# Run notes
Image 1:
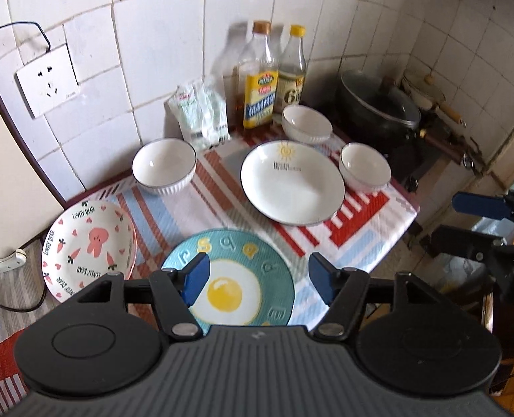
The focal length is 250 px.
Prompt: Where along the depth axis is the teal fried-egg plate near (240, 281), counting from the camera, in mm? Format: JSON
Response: {"value_mm": 372}

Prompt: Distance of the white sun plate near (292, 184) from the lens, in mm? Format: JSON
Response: {"value_mm": 487}

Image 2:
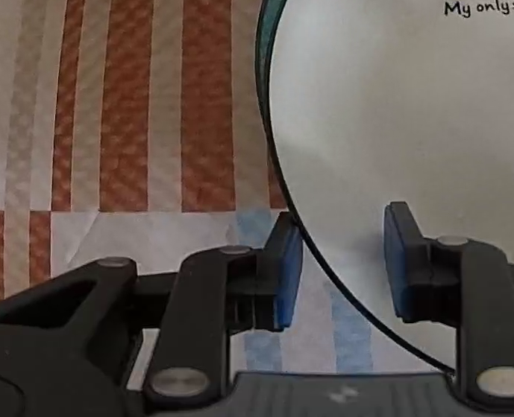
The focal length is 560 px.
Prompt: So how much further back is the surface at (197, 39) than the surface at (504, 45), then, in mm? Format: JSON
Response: {"value_mm": 33}

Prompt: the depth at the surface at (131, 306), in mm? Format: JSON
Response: {"value_mm": 95}

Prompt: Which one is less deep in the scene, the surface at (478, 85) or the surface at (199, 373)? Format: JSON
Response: {"value": "surface at (199, 373)"}

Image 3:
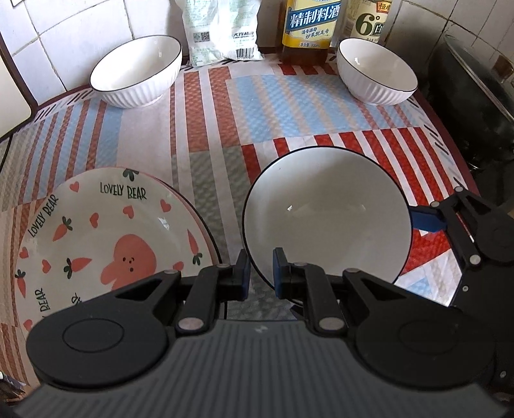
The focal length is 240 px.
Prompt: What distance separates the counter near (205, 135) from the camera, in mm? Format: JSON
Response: {"value_mm": 248}

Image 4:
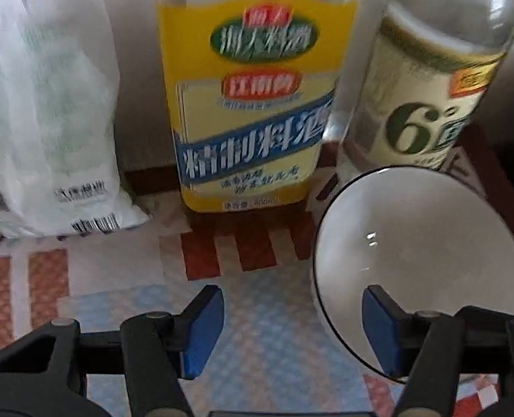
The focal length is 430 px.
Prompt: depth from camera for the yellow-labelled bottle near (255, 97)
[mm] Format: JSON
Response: {"value_mm": 166}

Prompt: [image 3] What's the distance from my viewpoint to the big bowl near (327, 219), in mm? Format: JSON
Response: {"value_mm": 182}

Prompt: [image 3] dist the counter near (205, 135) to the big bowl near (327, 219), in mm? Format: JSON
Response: {"value_mm": 154}

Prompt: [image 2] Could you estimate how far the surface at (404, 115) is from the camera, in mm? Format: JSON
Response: {"value_mm": 187}

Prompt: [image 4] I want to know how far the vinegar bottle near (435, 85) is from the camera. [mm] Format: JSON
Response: {"value_mm": 180}

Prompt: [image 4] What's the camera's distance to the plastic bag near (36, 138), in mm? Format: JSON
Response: {"value_mm": 201}

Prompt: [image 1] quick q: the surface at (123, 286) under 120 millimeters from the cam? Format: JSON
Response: {"value": true}

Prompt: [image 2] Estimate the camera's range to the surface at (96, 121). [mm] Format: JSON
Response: {"value_mm": 222}

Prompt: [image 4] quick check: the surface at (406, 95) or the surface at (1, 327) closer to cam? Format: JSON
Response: {"value": "surface at (406, 95)"}

